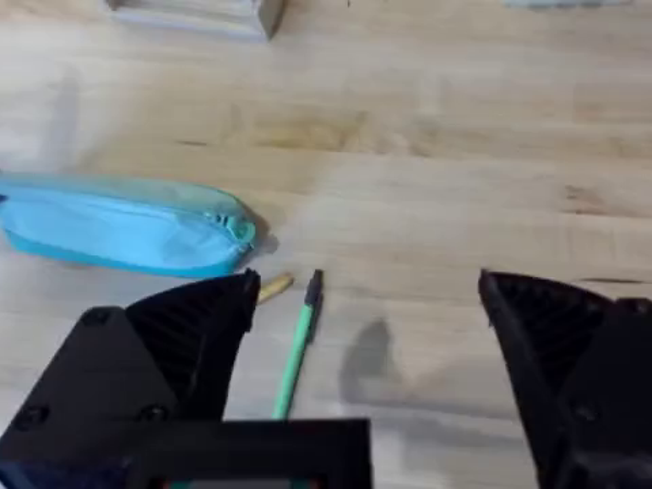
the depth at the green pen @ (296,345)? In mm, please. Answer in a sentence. The range from the camera to the green pen @ (296,345) is 426 millimetres.
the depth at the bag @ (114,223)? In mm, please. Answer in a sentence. The range from the camera to the bag @ (114,223) is 405 millimetres.
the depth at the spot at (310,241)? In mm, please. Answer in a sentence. The range from the camera to the spot at (310,241) is 457 millimetres.
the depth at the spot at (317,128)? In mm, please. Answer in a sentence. The range from the camera to the spot at (317,128) is 487 millimetres.
